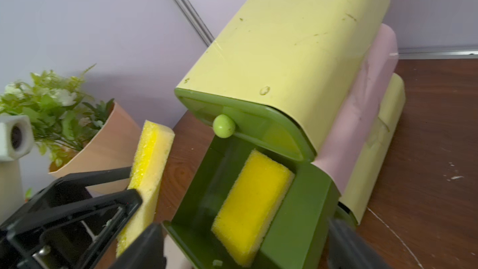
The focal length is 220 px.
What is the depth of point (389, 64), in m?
0.261
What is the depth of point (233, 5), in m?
0.591
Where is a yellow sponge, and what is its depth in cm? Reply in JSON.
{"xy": [249, 209], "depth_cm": 31.6}
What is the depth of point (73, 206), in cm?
17.6
